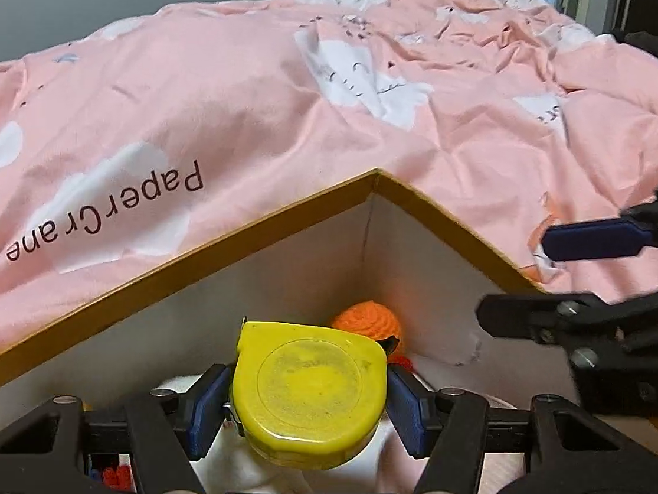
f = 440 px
Would you say the yellow tape measure at x=310, y=400 is wider than 2 cm? Reply YES or NO.
YES
Camera distance of the yellow tape measure at x=310, y=400?
The image puts the yellow tape measure at x=310, y=400 at a depth of 12.8 cm.
how far apart the yellow tape measure at x=310, y=400 and the open cardboard box at x=194, y=258
The distance of the yellow tape measure at x=310, y=400 from the open cardboard box at x=194, y=258 is about 7.5 cm.
